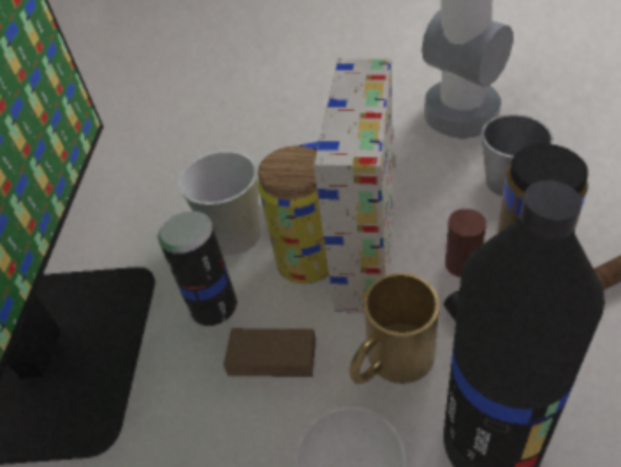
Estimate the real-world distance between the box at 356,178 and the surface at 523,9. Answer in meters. Approximately 0.758 m.
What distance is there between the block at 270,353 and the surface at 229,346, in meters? Approximately 0.044 m.
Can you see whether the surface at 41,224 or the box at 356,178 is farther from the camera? The surface at 41,224.
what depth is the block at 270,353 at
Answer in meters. Approximately 0.600 m.
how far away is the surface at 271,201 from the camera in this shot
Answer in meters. Approximately 0.584 m.
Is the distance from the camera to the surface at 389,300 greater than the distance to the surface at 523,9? No.
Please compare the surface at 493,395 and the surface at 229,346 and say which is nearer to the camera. The surface at 493,395.
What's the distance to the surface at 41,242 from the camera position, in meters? Approximately 0.612 m.
